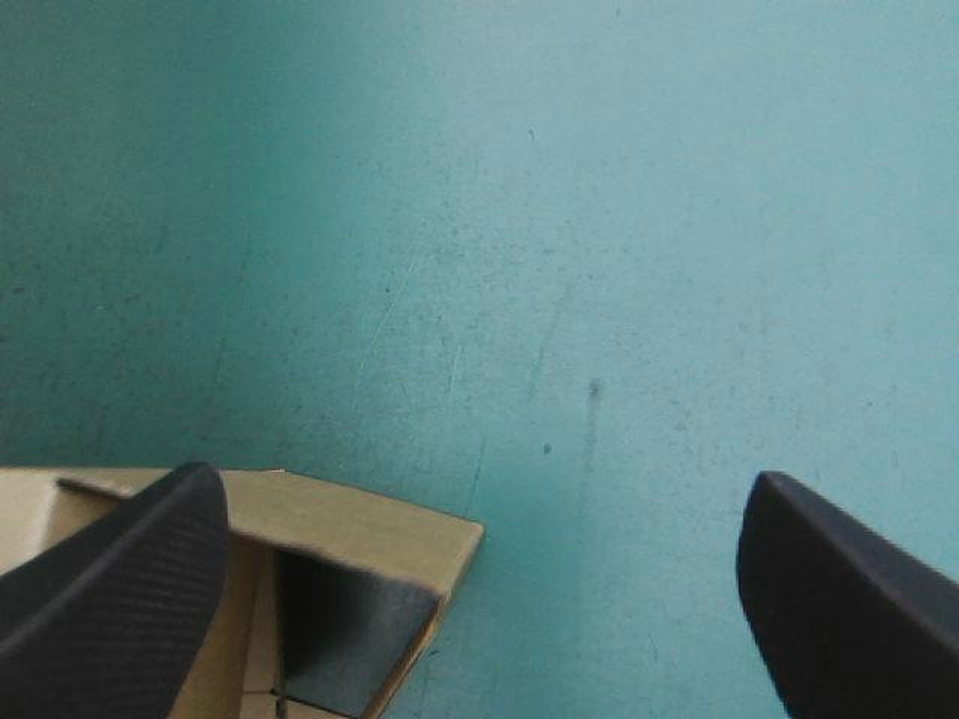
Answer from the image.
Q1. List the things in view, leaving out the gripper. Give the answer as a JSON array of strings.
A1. ["open cardboard box", "scuffed teal surface"]

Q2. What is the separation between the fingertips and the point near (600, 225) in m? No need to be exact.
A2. 0.30

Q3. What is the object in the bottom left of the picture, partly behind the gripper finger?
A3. An open cardboard box

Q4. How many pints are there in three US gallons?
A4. 24 pints

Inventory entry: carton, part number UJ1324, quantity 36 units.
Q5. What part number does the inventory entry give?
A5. UJ1324

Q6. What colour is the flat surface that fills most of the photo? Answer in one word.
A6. Teal

